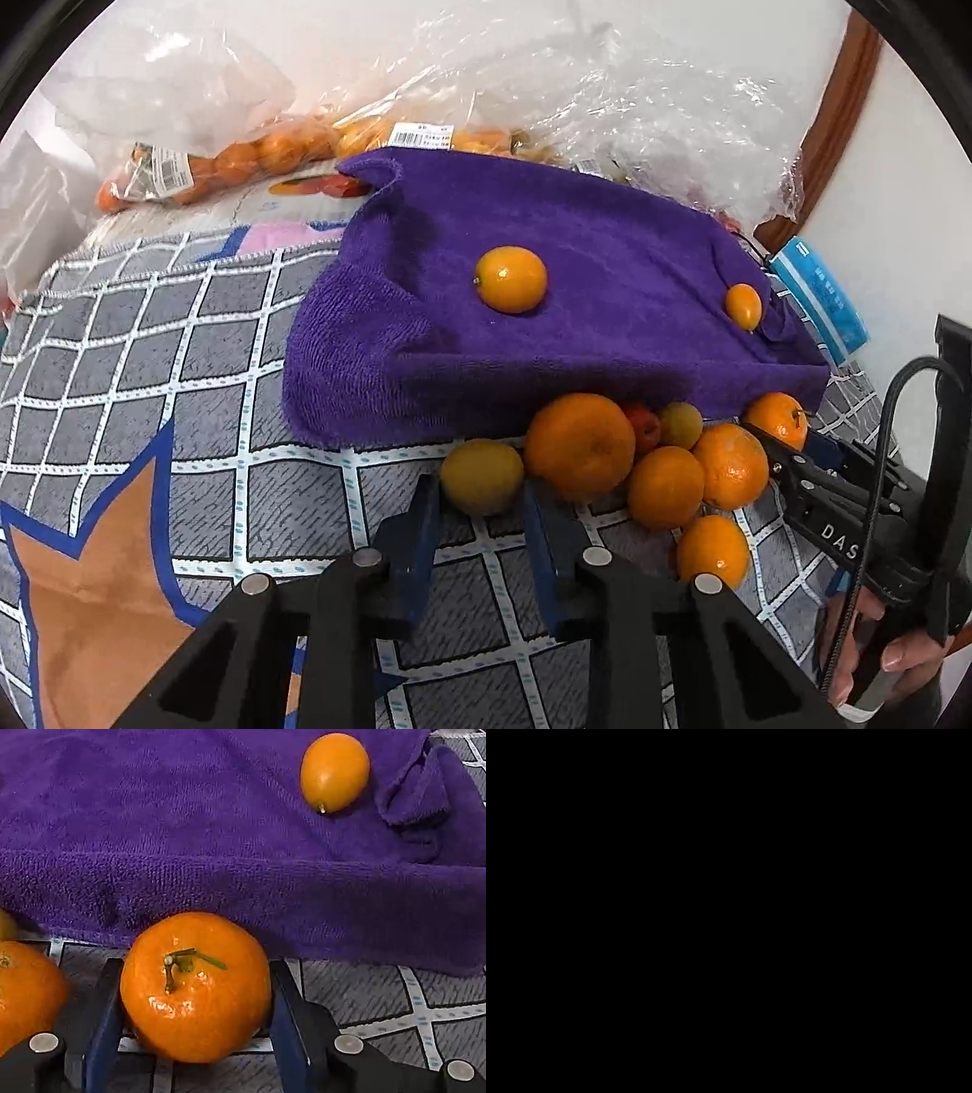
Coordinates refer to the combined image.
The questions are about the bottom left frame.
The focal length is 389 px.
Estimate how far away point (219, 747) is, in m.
0.20
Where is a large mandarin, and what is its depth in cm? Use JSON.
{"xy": [194, 985], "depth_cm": 9.1}
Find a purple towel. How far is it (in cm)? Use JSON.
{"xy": [159, 797], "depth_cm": 18.0}
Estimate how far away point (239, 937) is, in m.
0.10
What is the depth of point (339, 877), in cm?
10.8
